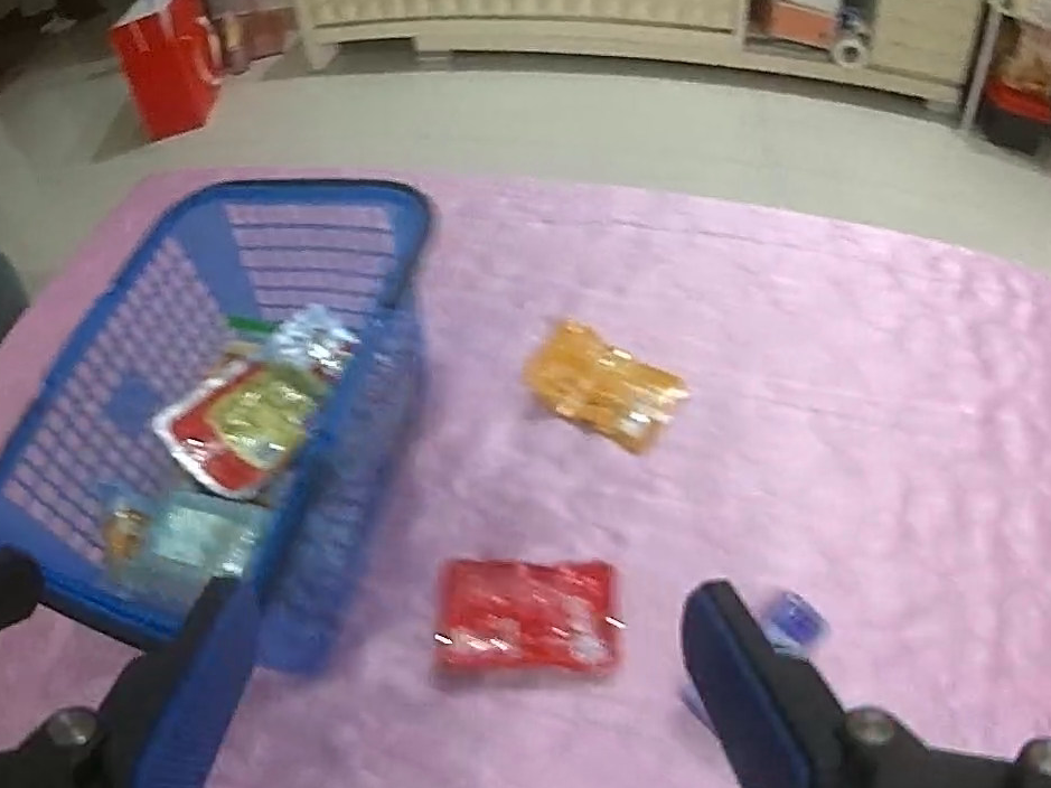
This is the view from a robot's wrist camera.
Question: In a coordinate system for this image where y increases upward, would the red packet seen at (507, 612) get a lower y value than the orange snack pack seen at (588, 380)?
Answer: yes

Question: Trimming the picture strip by strip from its top, does the red packet seen at (507, 612) survive longer than the orange snack pack?
Answer: yes

Question: Would a gripper nudging the pink cover seen at (998, 471) straight to the image's vertical midline push it left or right?
Answer: left

